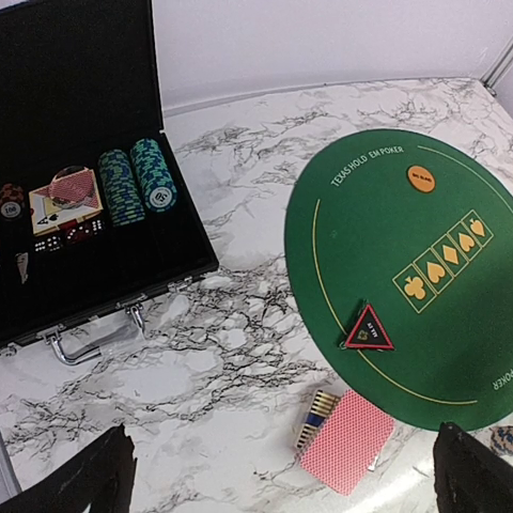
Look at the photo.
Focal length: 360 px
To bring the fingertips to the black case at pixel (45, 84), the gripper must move 26.2 centimetres to the left, 13.8 centimetres up and 30.1 centimetres forward.
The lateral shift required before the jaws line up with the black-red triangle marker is 10.1 centimetres to the right.
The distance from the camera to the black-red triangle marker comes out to 39.8 centimetres.
